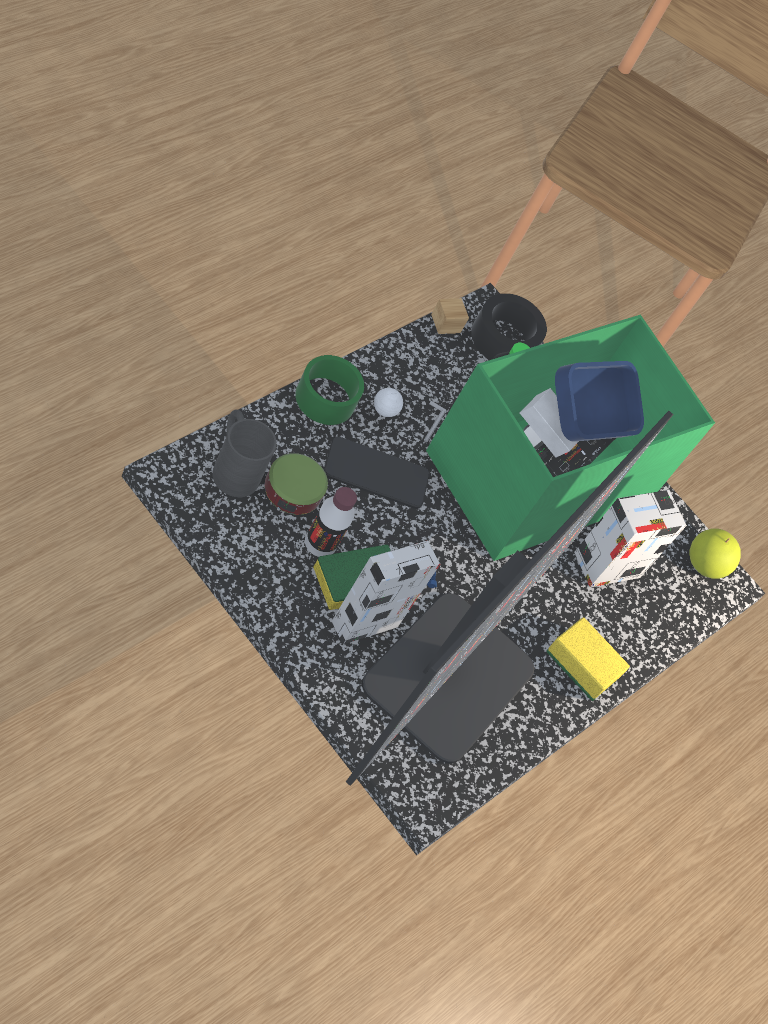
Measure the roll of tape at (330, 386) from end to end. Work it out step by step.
Real size: about 10.4 cm
Edge pixels: (314, 420), (344, 359)
Size in the image = sqrt((344 - 314)^2 + (420 - 359)^2) = 68 px
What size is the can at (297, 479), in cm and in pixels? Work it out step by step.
Real size: about 8.7 cm
Edge pixels: (282, 510), (309, 457)
Size in the image = sqrt((309 - 282)^2 + (510 - 457)^2) = 59 px
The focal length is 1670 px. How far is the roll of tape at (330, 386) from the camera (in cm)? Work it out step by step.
Distance = focal length * real size / size in the image = 1670 * 10.4 / 68 = 255.4 cm
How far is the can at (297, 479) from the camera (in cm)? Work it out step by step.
Distance = focal length * real size / size in the image = 1670 * 8.7 / 59 = 246.3 cm
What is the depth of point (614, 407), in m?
2.414
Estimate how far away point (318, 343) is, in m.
3.555
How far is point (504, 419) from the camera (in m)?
2.277
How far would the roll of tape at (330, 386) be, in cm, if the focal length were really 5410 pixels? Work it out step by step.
Distance = focal length * real size / size in the image = 5410 * 10.4 / 68 = 827.4 cm
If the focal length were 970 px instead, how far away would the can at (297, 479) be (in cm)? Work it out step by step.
Distance = focal length * real size / size in the image = 970 * 8.7 / 59 = 143.0 cm
